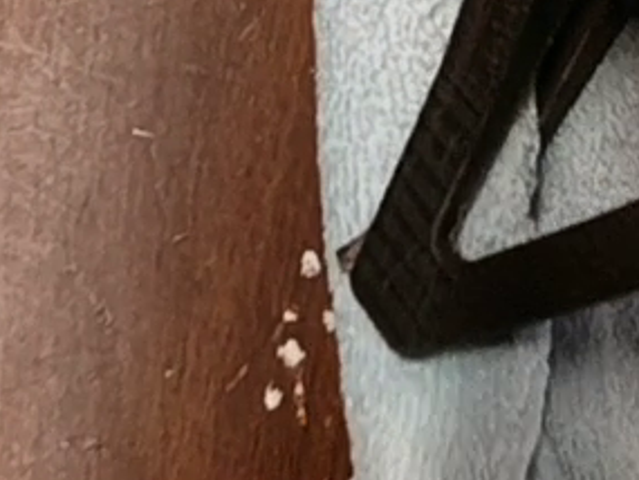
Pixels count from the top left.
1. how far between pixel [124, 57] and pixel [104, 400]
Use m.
0.058 m
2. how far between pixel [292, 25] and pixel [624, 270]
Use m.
0.073 m
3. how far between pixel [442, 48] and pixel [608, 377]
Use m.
0.061 m
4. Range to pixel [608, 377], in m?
0.119 m
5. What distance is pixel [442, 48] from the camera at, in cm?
9.8 cm
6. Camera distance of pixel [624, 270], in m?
0.080 m
